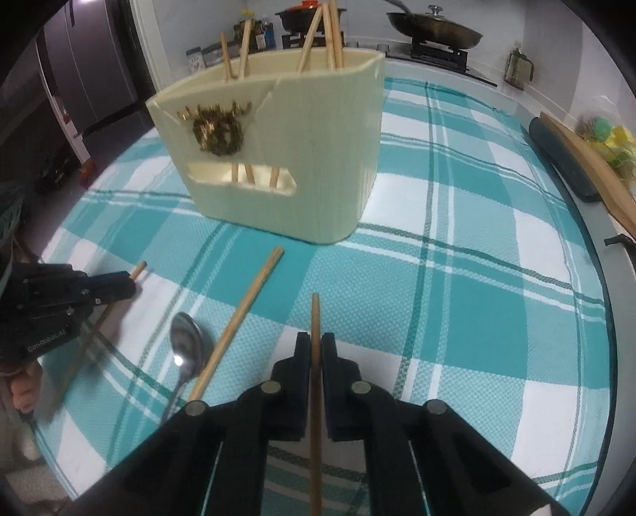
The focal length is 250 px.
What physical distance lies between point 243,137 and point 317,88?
5.2cm

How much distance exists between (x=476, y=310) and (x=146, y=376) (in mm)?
240

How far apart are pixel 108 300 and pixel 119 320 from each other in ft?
0.11

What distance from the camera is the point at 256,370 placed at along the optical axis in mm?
137

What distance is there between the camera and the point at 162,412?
0.12 metres

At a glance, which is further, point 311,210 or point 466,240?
point 466,240

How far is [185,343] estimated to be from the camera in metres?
0.12

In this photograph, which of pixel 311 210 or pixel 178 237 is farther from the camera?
pixel 178 237

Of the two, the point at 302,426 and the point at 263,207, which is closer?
the point at 302,426

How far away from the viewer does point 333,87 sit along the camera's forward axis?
8.4cm

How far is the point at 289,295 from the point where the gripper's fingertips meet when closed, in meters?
0.04

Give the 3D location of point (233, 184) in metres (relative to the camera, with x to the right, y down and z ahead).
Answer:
(-0.056, -0.063, 0.156)

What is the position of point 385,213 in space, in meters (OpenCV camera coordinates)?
(0.060, -0.051, 0.193)

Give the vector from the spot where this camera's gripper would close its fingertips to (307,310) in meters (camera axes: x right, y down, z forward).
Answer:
(-0.005, -0.014, 0.026)

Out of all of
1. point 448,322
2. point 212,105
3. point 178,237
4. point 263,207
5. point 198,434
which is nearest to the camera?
point 198,434

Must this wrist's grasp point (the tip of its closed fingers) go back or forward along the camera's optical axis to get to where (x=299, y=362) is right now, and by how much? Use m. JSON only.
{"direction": "back", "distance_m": 0.040}

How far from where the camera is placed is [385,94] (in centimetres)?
36.2

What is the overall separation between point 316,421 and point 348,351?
0.158ft

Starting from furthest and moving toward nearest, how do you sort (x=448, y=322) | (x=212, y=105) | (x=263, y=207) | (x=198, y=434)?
(x=263, y=207), (x=448, y=322), (x=212, y=105), (x=198, y=434)

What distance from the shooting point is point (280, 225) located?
177 mm

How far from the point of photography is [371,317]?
0.15 m

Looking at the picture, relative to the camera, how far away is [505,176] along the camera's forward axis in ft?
0.71

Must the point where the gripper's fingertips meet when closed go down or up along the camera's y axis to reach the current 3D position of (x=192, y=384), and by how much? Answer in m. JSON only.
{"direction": "down", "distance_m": 0.034}

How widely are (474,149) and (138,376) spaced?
17.51 inches

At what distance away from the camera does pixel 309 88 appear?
84mm

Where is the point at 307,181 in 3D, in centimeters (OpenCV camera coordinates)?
(-0.4, -5.4, 13.3)

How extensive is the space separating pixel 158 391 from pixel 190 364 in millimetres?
42
